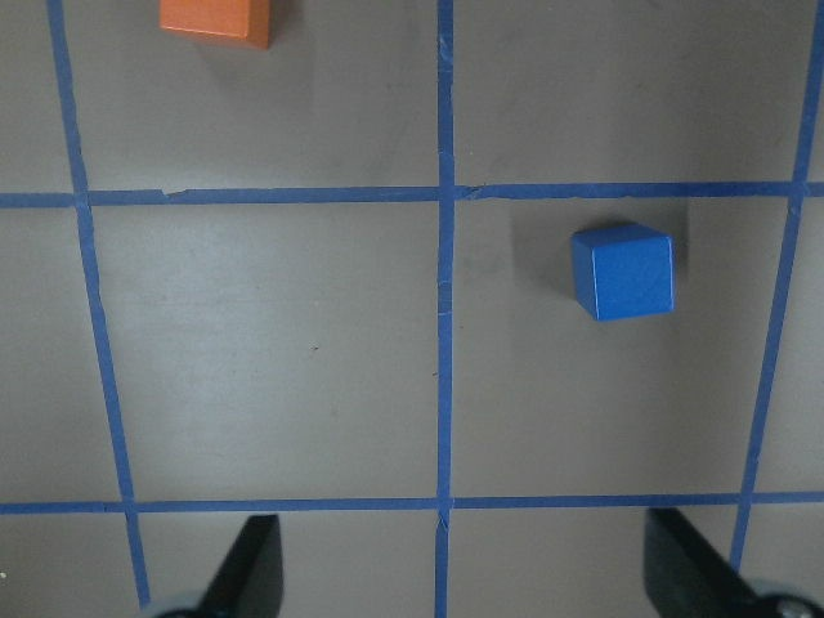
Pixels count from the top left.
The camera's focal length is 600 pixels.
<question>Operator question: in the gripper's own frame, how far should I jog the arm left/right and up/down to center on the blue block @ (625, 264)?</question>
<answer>Go 11.6 cm to the right and 6.2 cm up.</answer>
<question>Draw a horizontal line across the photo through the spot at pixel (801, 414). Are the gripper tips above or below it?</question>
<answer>In the photo, the gripper tips are below the spot at pixel (801, 414).</answer>
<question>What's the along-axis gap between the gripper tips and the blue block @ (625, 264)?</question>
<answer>About 21.3 cm.</answer>
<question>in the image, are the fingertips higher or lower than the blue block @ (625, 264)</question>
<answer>In the image, the fingertips appear lower than the blue block @ (625, 264).</answer>
